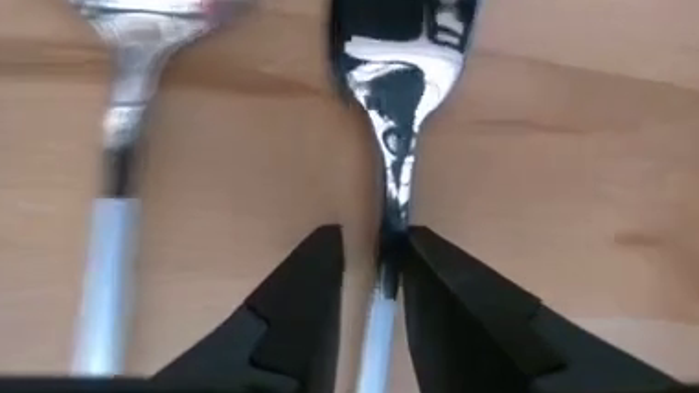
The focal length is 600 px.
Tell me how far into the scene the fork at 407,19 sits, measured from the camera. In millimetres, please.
About 100 millimetres.

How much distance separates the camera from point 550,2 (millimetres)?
Looks like 110 millimetres.

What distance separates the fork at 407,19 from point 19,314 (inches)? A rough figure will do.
About 3 inches.

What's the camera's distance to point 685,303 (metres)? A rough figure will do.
Estimated at 0.14 metres.

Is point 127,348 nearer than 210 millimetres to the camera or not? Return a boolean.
True

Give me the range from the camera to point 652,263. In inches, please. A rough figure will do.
The depth is 5 inches.

